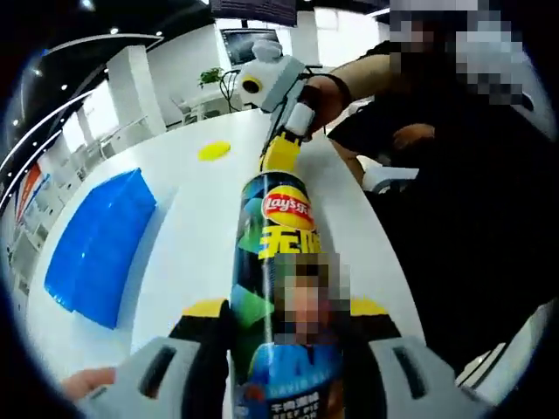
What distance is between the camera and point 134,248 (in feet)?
0.615

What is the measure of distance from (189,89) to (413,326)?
526.0cm

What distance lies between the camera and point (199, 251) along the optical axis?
0.611 feet

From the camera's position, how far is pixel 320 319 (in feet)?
0.252

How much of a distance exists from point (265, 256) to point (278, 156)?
0.105m

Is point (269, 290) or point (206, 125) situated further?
point (206, 125)

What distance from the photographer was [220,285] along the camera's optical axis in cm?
15.7

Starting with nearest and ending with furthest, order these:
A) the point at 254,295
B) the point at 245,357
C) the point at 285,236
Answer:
1. the point at 245,357
2. the point at 254,295
3. the point at 285,236

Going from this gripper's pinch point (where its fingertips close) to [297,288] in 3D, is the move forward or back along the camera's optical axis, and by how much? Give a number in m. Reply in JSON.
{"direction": "back", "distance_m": 0.038}

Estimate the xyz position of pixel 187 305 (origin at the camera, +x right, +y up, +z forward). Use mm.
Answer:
(-93, -89, 141)

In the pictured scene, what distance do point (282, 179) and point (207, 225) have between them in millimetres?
123

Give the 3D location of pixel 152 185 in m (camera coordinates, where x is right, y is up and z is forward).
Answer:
(-0.275, 0.057, 0.307)

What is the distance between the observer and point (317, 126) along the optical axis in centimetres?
23.3

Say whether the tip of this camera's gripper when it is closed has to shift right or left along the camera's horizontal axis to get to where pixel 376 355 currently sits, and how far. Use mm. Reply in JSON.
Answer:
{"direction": "right", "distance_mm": 35}

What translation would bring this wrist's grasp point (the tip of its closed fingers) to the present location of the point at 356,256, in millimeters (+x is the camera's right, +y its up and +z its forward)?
(73, 8, 43)

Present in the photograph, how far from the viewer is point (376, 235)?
18.2 centimetres

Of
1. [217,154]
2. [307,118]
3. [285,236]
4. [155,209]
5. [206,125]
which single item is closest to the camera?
[285,236]

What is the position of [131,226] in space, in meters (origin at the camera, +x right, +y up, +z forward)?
(-0.208, -0.019, 0.184)

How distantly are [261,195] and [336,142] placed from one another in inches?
36.51

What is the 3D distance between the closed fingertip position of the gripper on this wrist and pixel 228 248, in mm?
86

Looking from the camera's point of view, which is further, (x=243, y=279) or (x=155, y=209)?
(x=155, y=209)

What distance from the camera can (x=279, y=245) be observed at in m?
0.103

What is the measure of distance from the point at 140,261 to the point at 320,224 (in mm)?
233

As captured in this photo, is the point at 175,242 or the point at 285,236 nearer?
the point at 285,236

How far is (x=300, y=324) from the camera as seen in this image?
73 mm

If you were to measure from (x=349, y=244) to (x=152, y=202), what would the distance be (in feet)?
0.953

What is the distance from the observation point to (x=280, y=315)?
75 mm
